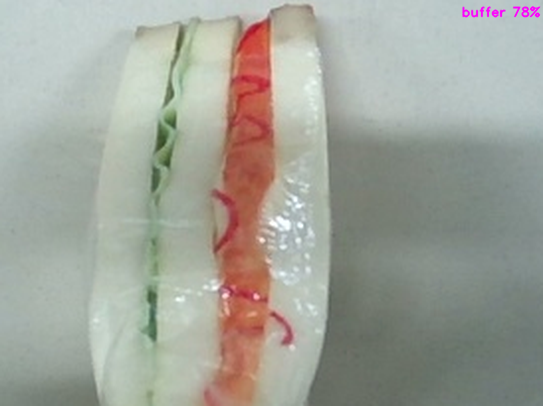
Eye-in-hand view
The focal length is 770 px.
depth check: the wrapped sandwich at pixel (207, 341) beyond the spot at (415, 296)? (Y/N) N.
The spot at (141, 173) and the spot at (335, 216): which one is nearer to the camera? The spot at (141, 173).
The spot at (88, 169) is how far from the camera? ~21.0 centimetres.
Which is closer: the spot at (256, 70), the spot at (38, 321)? The spot at (256, 70).
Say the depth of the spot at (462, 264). ~22.0 centimetres.
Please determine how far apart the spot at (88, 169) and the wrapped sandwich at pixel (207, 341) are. ~8.5 centimetres.
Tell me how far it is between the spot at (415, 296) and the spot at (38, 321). ~10.9 centimetres.
